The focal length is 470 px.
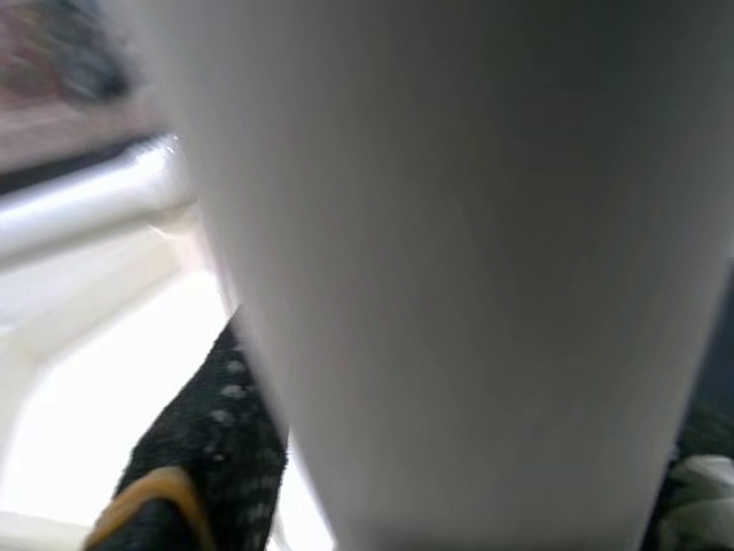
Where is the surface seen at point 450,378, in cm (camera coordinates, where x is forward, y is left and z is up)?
(5.0, -0.9, -1.2)

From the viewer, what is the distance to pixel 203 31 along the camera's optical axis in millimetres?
45

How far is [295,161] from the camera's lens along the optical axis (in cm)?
4.2

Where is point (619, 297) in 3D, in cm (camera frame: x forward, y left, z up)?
(4.6, -2.5, -0.3)

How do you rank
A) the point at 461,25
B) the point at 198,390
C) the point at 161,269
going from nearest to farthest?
the point at 461,25, the point at 198,390, the point at 161,269

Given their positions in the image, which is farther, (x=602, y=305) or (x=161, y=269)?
(x=161, y=269)

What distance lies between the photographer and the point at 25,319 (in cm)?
26.6

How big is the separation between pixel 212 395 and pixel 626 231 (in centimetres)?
5.3

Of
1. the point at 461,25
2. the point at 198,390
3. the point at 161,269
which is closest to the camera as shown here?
the point at 461,25

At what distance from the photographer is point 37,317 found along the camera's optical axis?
0.878ft

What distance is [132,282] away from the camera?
285 mm

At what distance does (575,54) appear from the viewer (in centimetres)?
3.7

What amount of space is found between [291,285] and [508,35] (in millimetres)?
30

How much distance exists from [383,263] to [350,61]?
1.8cm

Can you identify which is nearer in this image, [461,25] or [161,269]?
[461,25]

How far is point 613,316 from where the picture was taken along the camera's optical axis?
4.7 centimetres

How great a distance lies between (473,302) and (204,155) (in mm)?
30

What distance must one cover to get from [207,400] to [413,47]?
0.05 metres

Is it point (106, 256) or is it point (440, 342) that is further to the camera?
point (106, 256)

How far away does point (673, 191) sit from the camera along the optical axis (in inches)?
1.65

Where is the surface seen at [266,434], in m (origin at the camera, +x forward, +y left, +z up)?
(0.063, 0.014, -0.023)

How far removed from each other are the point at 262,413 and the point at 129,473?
0.02 metres

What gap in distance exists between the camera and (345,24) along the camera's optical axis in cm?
3.7
